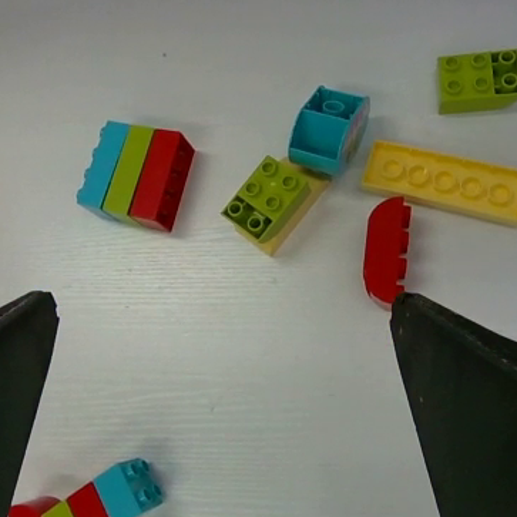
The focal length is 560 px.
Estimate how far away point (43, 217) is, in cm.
42.3
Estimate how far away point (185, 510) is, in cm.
33.6
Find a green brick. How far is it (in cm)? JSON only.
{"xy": [479, 81], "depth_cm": 34.0}
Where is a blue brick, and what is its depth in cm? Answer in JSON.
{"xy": [128, 487], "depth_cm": 31.8}
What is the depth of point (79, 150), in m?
0.430
